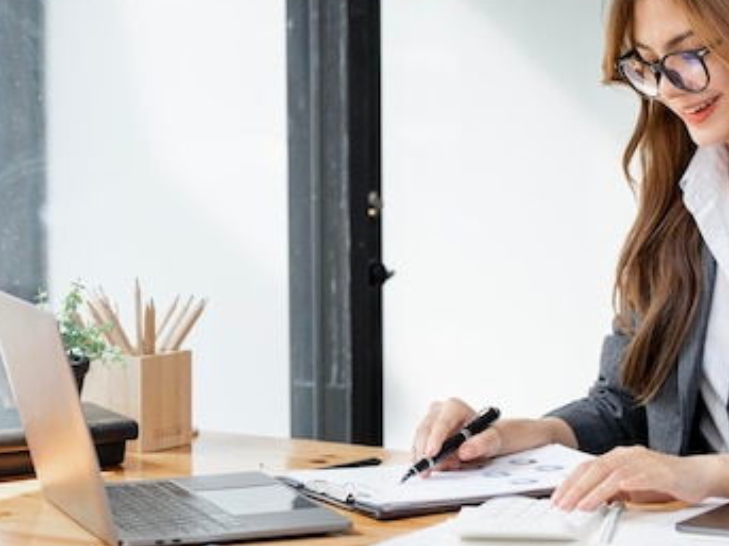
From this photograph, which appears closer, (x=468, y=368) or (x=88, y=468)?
(x=88, y=468)

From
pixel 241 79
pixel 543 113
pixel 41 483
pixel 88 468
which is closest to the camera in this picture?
pixel 88 468

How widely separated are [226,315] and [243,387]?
15cm

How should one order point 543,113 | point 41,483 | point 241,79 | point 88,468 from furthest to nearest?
point 543,113 > point 241,79 > point 41,483 > point 88,468

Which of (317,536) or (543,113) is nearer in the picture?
(317,536)

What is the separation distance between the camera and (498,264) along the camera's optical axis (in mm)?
4277

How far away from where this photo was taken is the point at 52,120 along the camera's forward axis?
3.24m

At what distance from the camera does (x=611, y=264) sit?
4354 mm

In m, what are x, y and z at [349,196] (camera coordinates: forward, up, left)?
(3.71, 0.15, 0.03)

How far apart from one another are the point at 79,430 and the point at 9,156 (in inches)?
51.2

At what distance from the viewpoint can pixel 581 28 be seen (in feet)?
14.1

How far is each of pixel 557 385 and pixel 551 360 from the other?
0.06 metres

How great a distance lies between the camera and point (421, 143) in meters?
4.15

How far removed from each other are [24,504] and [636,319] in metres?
0.88

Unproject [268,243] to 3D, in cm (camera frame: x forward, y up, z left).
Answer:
(370, 6, 19)

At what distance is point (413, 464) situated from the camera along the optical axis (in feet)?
7.71

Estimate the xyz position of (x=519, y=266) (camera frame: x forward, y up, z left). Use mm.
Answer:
(4301, 14, -350)

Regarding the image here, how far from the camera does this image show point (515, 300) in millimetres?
4299

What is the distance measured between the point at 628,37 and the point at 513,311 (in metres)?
1.81

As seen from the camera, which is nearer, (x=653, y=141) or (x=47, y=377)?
(x=47, y=377)

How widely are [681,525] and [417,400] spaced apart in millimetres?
2266

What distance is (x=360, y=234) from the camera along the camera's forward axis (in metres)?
3.74

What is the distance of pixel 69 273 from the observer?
3.27m
